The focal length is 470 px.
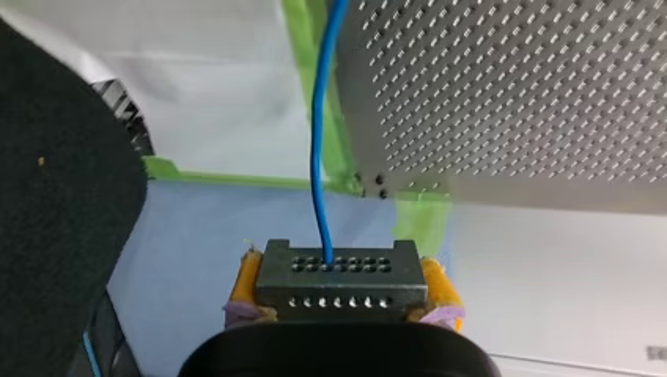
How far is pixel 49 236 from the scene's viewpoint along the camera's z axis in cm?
56.4

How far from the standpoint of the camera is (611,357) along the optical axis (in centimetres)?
88.5

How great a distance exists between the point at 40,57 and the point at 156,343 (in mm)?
617

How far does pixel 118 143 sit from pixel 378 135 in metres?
0.37

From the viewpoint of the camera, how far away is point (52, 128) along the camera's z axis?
1.853ft

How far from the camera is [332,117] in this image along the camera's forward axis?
53.7 centimetres

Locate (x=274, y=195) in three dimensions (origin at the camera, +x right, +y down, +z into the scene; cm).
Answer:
(-10.3, -1.0, 79.4)

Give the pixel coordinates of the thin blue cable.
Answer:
(315,157)

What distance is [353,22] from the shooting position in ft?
1.42

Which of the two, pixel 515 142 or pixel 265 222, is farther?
pixel 265 222

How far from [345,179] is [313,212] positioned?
18.8 cm

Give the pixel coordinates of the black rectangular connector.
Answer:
[327, 278]

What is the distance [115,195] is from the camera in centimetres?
66.4

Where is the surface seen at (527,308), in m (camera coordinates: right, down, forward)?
(0.383, 0.214, 0.948)

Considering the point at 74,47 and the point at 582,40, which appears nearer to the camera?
the point at 582,40

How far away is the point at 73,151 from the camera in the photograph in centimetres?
59.0

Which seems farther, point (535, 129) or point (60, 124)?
point (60, 124)

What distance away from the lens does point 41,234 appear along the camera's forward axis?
55.2 centimetres

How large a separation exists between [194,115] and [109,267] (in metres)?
0.26
